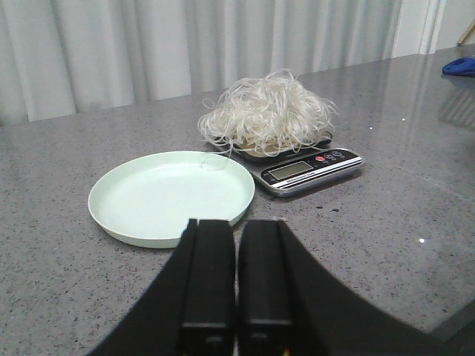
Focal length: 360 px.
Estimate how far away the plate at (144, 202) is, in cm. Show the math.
Actual span ~ 17.8 cm
Edge pixels: (99, 224), (245, 168)
Apparent span = sqrt((245 - 99)**2 + (224 - 168)**2) = 156 px
Depth = focal length * actual span / apparent span = 360 * 17.8 / 156 = 41.1 cm
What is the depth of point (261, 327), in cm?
7.6
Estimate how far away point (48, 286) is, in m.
0.314
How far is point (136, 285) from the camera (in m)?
0.314
